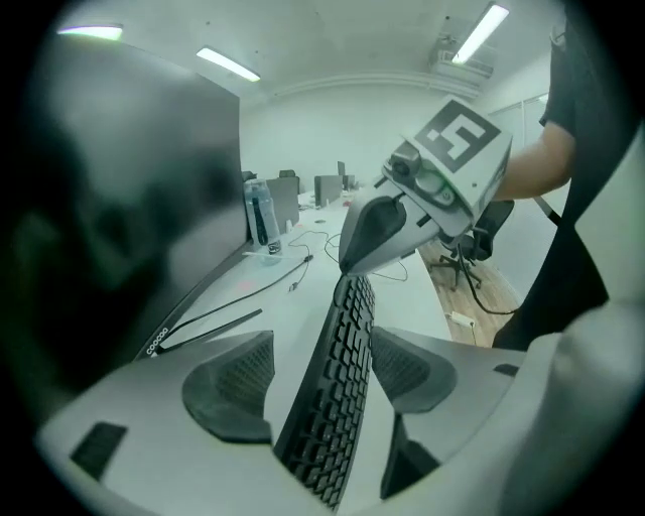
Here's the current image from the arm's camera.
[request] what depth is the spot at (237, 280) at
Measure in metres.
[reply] The depth is 0.401 metres.
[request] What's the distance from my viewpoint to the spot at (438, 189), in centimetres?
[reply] I'd estimate 10.6 centimetres.
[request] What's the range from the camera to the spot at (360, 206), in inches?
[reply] That's 6.5 inches.
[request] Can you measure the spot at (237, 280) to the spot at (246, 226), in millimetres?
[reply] That's roughly 158 millimetres.
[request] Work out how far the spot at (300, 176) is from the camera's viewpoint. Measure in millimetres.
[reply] About 3121 millimetres.
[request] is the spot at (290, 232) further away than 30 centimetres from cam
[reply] yes
